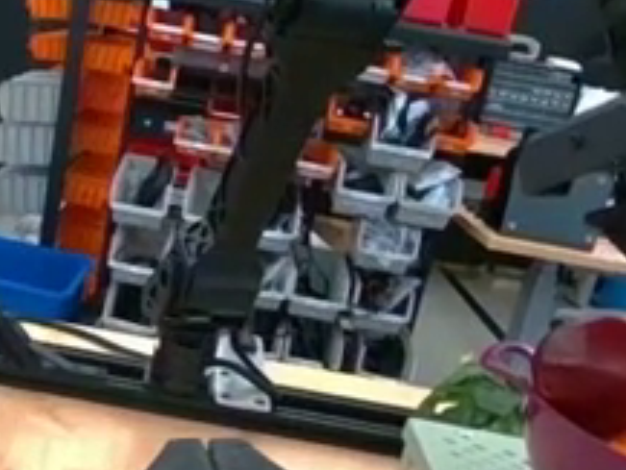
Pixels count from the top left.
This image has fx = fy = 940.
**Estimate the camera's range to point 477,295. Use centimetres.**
Roughly 445.4 cm

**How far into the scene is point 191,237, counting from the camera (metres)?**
Roughly 0.790 m

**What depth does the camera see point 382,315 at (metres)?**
Roughly 2.523 m

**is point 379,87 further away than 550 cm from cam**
Nope

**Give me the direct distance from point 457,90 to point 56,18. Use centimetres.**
Roughly 116.5 cm

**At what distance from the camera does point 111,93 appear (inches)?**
Roughly 103.7 in

